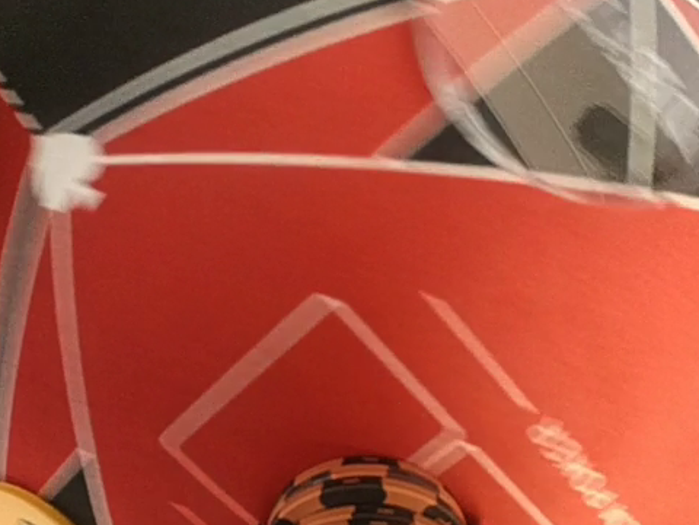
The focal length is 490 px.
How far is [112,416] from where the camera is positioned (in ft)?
0.29

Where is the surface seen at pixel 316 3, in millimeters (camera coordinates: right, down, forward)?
(-6, -43, 75)

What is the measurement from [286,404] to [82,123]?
6.5 centimetres

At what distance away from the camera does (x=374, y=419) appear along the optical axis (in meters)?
0.09

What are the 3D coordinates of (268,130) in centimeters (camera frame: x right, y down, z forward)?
(-1.3, -2.2, 7.9)

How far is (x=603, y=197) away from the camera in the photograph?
76mm

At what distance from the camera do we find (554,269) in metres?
0.08

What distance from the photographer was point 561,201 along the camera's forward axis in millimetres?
77

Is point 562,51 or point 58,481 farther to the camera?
point 58,481

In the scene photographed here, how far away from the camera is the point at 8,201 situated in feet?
0.27

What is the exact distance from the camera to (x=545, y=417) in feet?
0.27

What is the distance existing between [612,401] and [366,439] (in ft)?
0.16

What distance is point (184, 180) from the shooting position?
0.08m

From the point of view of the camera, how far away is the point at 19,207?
0.08 metres

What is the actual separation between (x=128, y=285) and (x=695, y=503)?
132 millimetres

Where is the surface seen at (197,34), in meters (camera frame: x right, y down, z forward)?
(-0.026, -0.040, 0.077)

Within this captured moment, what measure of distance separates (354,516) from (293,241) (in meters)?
0.05

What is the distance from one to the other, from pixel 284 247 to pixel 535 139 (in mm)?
45

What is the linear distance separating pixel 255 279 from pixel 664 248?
74 millimetres
